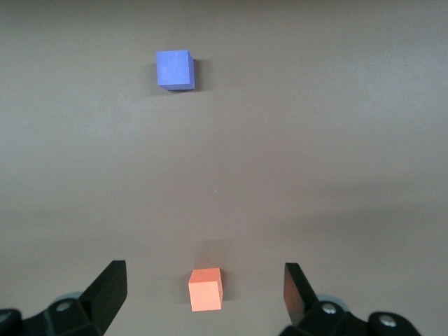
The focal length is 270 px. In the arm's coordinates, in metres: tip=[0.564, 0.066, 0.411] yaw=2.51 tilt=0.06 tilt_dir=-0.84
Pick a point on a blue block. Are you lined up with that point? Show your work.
Blue block: at (175, 64)
Where the gripper would land: (229, 176)
Error right in the picture ≈ -0.095 m
Error up in the picture ≈ 0.215 m
Picture right, in the arm's axes = (cos(yaw), sin(yaw)) = (cos(2.51), sin(2.51)) = (-0.807, 0.590)
Picture up, in the arm's axes = (-sin(yaw), cos(yaw)) = (-0.590, -0.807)
Move = error right · picture right + error up · picture up = -0.095 · (-0.807, 0.590) + 0.215 · (-0.590, -0.807) = (-0.050, -0.230) m
Target = tip + move = (0.564, 0.066) + (-0.050, -0.230) = (0.514, -0.164) m
Length of the move = √((-0.050)² + (-0.230)²) = 0.235 m
Lined up (within 0.02 m)? 0.235 ≥ 0.02, so no
